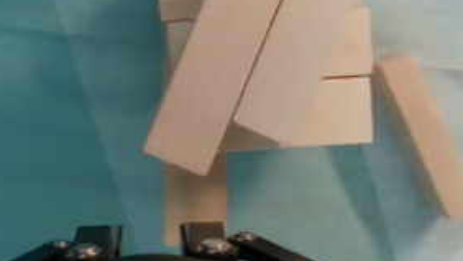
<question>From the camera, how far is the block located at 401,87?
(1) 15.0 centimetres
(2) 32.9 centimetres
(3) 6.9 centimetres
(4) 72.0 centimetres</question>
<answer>2</answer>
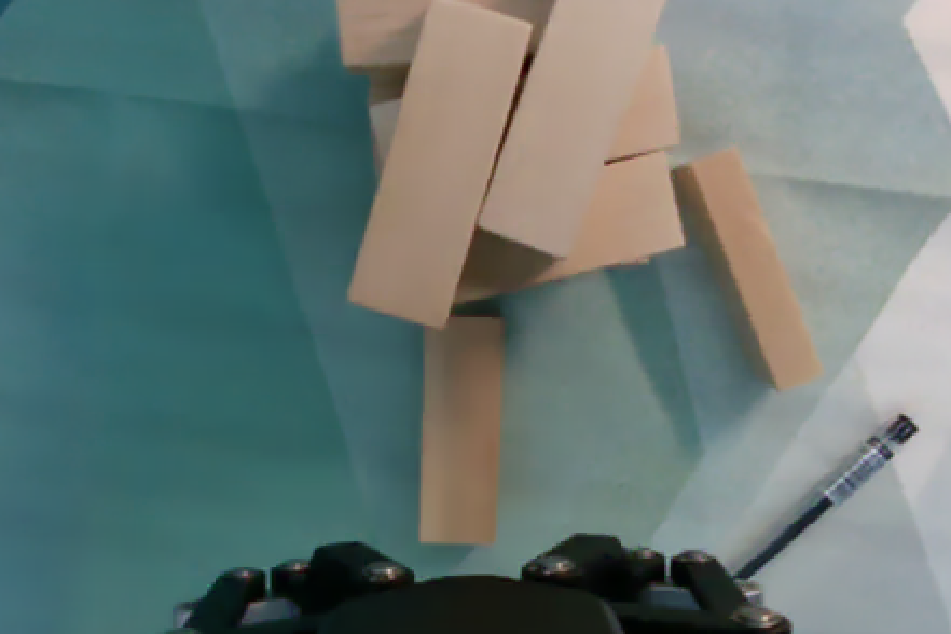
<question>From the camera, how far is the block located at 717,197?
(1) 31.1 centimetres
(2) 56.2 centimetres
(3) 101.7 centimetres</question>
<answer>1</answer>
